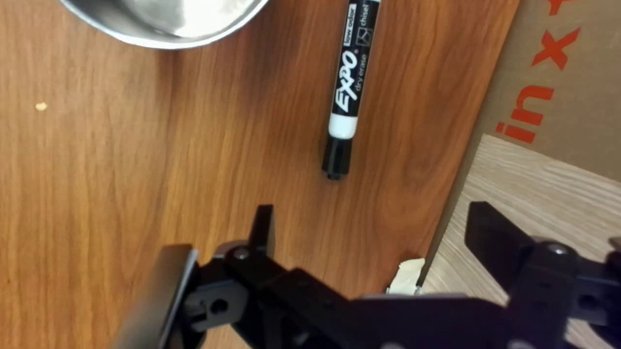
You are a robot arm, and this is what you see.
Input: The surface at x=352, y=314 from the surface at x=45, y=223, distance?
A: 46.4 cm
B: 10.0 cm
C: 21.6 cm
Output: C: 21.6 cm
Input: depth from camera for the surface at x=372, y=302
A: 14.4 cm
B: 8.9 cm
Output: B: 8.9 cm
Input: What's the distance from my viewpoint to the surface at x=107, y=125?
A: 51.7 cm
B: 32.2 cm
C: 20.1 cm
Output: C: 20.1 cm
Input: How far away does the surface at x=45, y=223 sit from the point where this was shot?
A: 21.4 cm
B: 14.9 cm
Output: A: 21.4 cm
